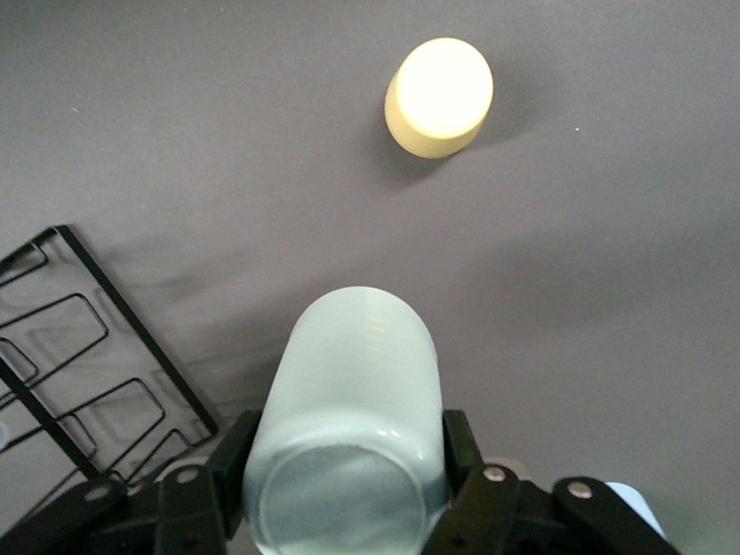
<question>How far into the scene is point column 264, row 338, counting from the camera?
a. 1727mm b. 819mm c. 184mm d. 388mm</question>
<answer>d. 388mm</answer>
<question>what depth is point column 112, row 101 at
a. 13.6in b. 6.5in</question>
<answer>a. 13.6in</answer>
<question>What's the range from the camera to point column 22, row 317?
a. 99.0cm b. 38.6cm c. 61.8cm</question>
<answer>b. 38.6cm</answer>
